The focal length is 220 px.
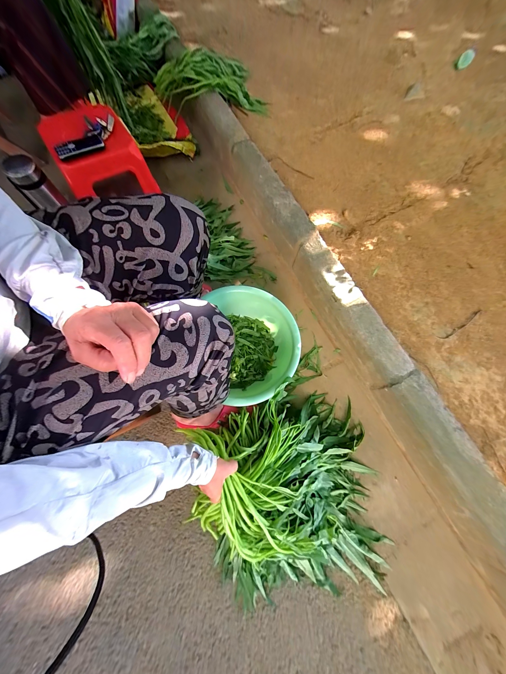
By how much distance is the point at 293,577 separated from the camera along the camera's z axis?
1.801ft

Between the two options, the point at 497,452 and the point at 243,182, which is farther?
the point at 243,182

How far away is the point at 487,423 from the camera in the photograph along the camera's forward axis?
64.1cm

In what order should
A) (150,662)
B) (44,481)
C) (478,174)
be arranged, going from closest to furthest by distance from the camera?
(44,481)
(150,662)
(478,174)

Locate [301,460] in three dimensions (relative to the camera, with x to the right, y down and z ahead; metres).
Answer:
(0.123, 0.313, 0.559)

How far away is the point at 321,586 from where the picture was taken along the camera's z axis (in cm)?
54.9

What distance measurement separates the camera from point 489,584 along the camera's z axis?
57.2 cm

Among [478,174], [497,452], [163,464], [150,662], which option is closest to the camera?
[163,464]

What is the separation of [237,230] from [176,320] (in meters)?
0.71

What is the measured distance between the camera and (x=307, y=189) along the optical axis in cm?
86.0

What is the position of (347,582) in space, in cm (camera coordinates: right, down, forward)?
(24.1, 62.6, 56.1)

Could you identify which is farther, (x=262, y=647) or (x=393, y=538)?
(x=393, y=538)

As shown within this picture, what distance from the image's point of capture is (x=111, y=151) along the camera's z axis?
63.1cm

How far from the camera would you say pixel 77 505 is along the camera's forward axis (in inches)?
9.67

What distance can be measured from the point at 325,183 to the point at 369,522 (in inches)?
46.10

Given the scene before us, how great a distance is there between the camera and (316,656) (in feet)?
1.69

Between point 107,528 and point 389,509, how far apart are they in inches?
29.88

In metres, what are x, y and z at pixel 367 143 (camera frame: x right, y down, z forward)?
(0.487, -0.825, 0.936)

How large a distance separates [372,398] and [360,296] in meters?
0.33

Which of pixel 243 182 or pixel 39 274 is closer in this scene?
pixel 39 274

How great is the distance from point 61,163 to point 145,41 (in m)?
0.91

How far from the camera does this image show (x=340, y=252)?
79.6 cm

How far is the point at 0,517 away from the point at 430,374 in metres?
0.90
